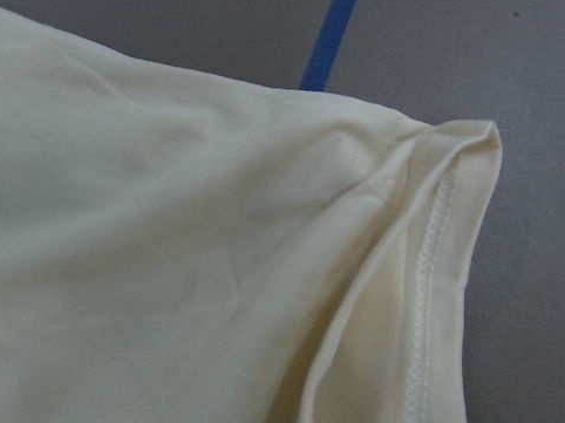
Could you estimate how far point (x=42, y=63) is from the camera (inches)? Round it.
8 in.
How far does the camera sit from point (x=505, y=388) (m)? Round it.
0.19 m.
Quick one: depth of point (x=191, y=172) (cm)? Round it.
19 cm.
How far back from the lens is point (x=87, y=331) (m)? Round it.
0.18 m.
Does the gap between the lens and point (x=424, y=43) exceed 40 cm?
No.
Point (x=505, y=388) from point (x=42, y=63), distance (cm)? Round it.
21 cm.
